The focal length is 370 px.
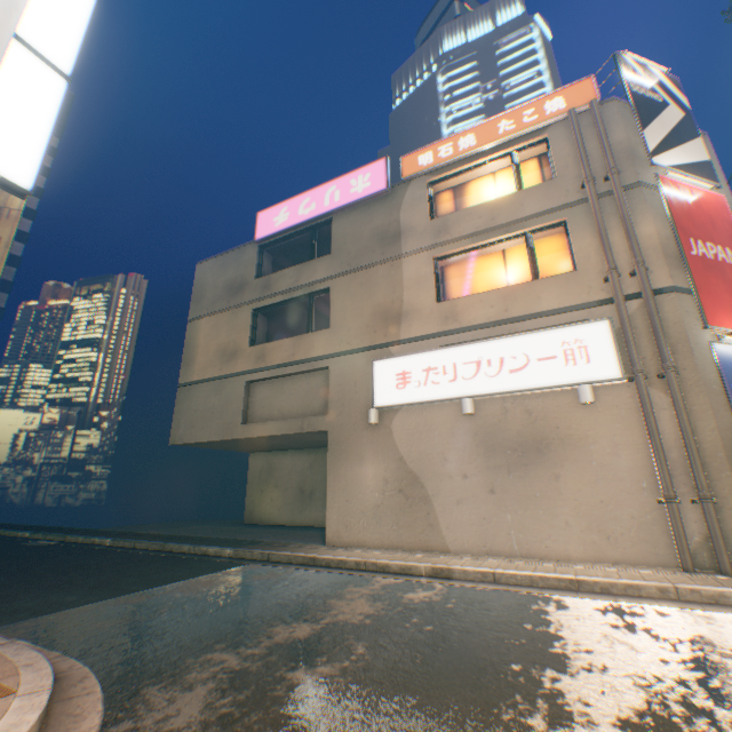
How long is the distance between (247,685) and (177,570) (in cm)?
614

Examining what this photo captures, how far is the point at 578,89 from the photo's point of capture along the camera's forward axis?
1061cm

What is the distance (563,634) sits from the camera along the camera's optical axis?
14.8ft

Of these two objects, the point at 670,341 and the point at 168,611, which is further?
the point at 670,341

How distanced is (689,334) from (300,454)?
47.5 ft

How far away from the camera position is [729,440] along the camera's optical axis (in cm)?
733

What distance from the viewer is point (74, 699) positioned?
3.21 m

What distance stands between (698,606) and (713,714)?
338 centimetres

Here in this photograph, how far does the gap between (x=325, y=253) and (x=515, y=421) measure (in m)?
9.82

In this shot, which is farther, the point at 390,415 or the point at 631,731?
the point at 390,415

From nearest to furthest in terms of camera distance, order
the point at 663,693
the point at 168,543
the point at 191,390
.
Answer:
1. the point at 663,693
2. the point at 168,543
3. the point at 191,390

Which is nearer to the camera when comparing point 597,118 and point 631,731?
point 631,731

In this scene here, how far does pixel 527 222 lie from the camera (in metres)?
10.4

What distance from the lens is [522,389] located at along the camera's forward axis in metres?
8.98

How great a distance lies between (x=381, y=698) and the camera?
3197 mm

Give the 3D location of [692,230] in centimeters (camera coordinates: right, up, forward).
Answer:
(822, 341, 922)

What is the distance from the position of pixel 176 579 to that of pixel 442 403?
7.32m

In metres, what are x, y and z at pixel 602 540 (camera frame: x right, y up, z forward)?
(4.94, -3.65, 7.66)

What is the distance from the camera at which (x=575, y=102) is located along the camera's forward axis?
10.5 metres

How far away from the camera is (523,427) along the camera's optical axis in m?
8.95

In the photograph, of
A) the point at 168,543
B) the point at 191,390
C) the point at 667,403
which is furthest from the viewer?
the point at 191,390

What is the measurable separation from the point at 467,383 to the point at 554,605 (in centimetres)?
516

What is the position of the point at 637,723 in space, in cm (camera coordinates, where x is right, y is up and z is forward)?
(209, -275, 282)
